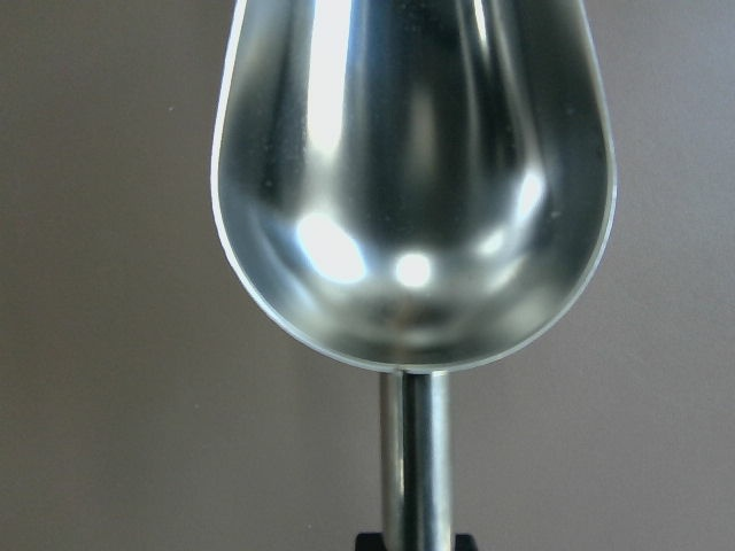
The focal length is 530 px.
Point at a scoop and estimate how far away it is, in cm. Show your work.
Pixel: (415, 167)
Edges: (238, 275), (590, 275)
Size in the image = 590 - 238 = 352 px
True size ~ 9.2 cm
Distance = focal length * true size / size in the image = 530 * 9.2 / 352 = 13.9 cm
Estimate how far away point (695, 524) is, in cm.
26.1
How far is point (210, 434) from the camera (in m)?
0.26
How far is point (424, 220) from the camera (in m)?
0.14
